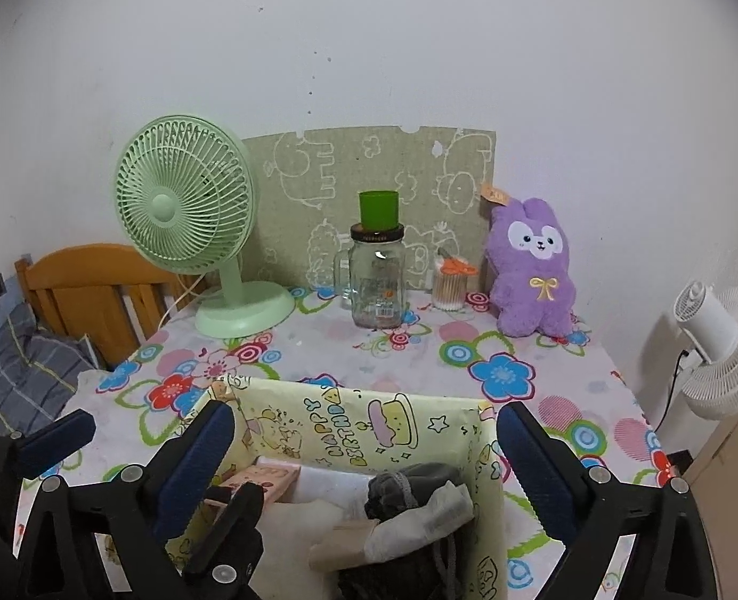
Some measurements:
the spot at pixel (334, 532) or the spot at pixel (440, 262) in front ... The spot at pixel (334, 532).
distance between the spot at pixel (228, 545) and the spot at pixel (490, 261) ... 47.7cm.
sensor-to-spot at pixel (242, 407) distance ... 22.6cm.
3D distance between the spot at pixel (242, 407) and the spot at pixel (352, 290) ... 25.1cm.
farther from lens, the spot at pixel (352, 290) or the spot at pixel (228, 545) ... The spot at pixel (352, 290).
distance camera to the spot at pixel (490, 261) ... 47.0cm.
